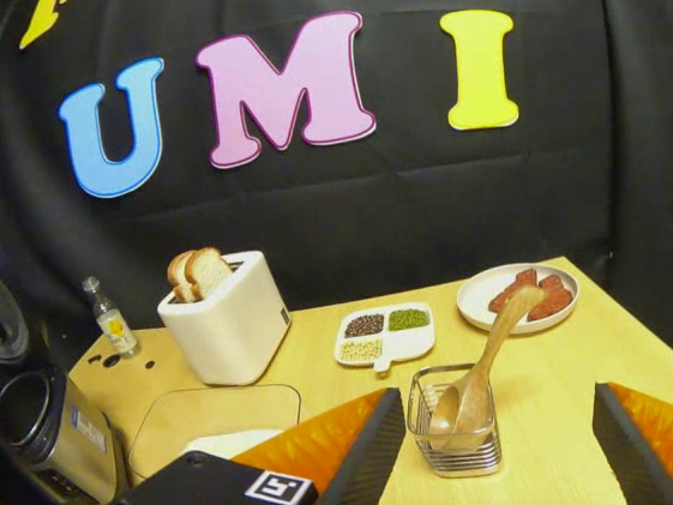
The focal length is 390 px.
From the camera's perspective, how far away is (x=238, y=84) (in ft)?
2.366

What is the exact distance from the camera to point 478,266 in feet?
2.747

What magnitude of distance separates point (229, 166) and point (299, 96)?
0.214 m

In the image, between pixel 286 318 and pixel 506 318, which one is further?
pixel 286 318

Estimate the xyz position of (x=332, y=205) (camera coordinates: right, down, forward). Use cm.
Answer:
(-0.9, -10.8, 79.7)

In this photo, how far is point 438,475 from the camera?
31.8cm

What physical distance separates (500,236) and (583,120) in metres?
0.393

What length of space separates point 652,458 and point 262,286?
2.034ft

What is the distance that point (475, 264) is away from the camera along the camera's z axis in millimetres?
836

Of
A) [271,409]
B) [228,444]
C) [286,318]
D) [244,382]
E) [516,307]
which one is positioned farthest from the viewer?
[286,318]

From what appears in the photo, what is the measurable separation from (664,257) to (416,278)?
63.0 centimetres

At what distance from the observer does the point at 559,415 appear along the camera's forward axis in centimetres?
33.0

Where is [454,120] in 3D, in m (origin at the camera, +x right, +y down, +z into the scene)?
(0.234, -0.318, 0.738)

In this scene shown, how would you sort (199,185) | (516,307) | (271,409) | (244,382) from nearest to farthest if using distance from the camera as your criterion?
1. (516,307)
2. (271,409)
3. (244,382)
4. (199,185)

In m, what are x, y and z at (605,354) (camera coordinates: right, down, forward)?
(0.326, 0.161, 0.385)

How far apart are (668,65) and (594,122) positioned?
26.5 centimetres

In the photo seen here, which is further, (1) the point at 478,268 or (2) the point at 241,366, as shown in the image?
(1) the point at 478,268

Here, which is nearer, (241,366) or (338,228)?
(241,366)

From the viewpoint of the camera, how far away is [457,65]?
700mm

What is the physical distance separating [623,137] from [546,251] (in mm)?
395

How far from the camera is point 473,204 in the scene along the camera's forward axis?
31.17 inches

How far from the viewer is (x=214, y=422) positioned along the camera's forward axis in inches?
19.40

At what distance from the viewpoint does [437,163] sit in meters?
0.765
